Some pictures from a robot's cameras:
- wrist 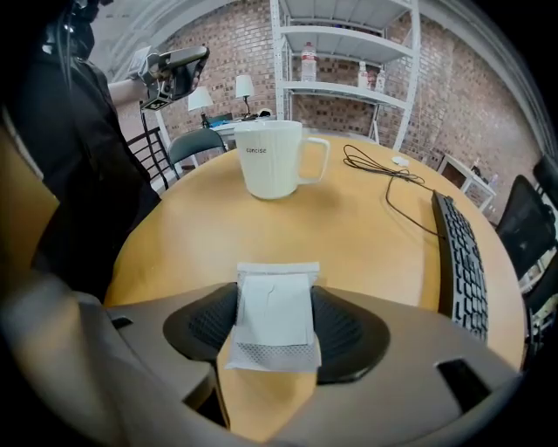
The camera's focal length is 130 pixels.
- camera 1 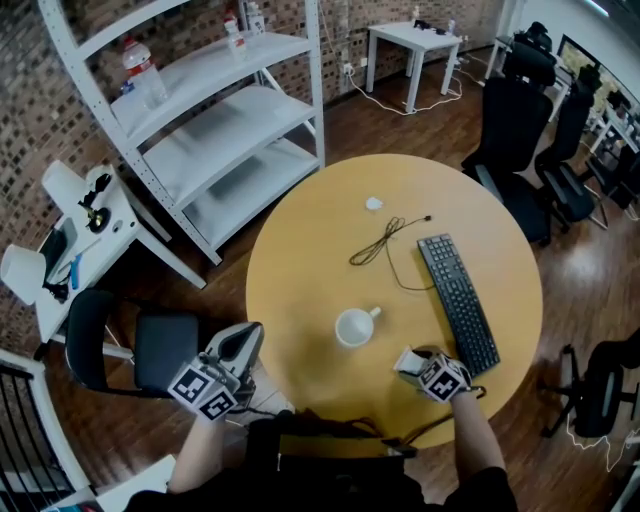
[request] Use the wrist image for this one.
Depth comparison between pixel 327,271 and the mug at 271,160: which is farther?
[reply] mug at 271,160
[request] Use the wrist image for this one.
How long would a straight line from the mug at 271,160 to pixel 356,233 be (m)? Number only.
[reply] 0.127
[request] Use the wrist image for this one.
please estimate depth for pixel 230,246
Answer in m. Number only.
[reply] 0.134
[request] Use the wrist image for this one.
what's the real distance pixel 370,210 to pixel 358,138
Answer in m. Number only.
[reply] 1.358
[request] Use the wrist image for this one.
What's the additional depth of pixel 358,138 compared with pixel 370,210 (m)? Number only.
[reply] 0.875
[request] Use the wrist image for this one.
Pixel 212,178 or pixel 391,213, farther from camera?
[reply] pixel 212,178
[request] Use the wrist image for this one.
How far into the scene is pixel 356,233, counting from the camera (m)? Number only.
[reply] 0.135
